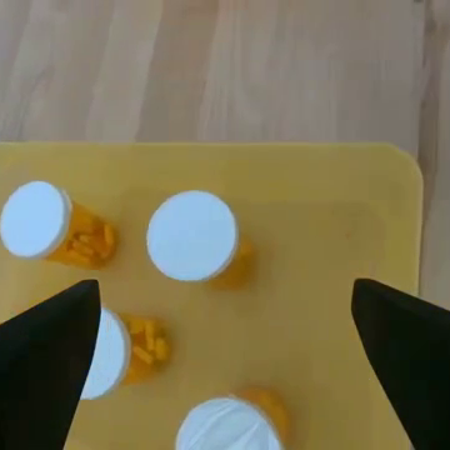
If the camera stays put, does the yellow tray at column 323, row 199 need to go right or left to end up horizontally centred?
Left.
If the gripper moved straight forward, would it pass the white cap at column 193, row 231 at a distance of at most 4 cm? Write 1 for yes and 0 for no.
1
